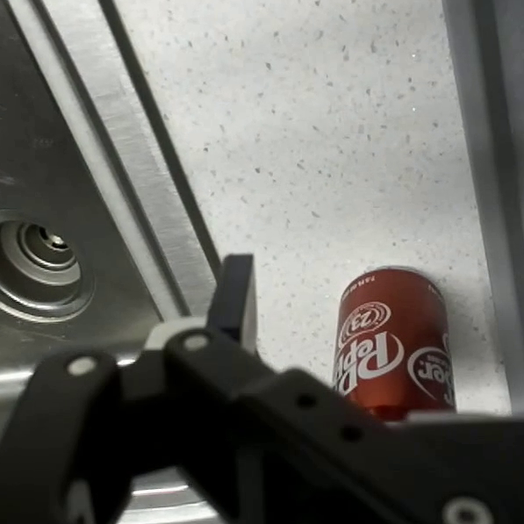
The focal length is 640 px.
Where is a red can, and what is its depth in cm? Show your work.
Location: (393, 333)
Edge pixels: (335, 349), (447, 338)
Size in pixels = sqrt((447 - 335)^2 + (349 - 338)^2) = 113 px
Actual size ≈ 5.3 cm
Depth = focal length * actual size / size in pixels = 640 * 5.3 / 113 = 30.0 cm
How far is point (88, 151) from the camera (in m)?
0.325
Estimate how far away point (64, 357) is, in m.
0.109
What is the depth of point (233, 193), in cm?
32.7
